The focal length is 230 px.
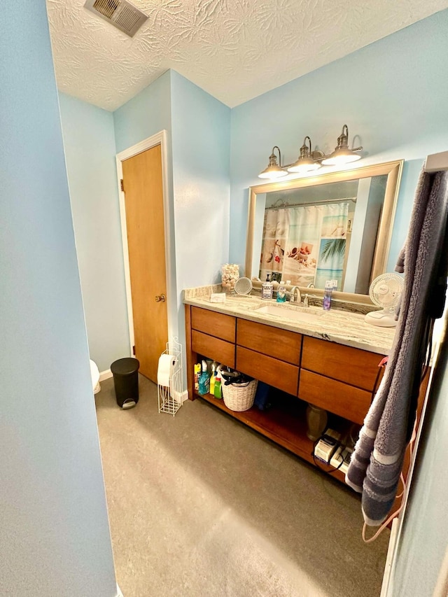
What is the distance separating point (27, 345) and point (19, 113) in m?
0.49

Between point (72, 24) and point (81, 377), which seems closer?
point (81, 377)

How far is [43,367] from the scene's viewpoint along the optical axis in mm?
571

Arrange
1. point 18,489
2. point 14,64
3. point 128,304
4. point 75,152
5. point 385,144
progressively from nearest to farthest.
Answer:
1. point 14,64
2. point 18,489
3. point 385,144
4. point 75,152
5. point 128,304

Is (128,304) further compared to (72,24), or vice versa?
(128,304)

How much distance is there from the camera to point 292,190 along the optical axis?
1.77 meters

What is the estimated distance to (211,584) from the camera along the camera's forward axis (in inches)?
37.4

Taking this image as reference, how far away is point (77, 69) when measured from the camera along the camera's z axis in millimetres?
1539

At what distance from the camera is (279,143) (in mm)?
1804

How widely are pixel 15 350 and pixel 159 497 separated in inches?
48.4

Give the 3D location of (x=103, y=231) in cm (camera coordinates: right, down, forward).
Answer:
(-112, -62, 215)

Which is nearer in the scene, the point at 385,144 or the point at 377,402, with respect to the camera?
the point at 377,402

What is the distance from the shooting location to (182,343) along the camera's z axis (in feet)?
6.59

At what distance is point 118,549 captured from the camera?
1056 millimetres

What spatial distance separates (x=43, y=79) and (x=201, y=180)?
59.5 inches

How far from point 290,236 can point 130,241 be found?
4.89 feet

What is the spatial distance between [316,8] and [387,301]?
5.14 feet

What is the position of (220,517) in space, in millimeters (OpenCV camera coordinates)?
(-20, 1119, 1182)

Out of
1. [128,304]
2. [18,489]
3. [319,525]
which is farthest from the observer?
[128,304]

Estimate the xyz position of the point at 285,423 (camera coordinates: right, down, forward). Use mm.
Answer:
(443, 902, 1675)

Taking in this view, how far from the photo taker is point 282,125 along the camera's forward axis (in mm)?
1769

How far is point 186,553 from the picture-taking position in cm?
104

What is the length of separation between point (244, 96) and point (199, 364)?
225cm
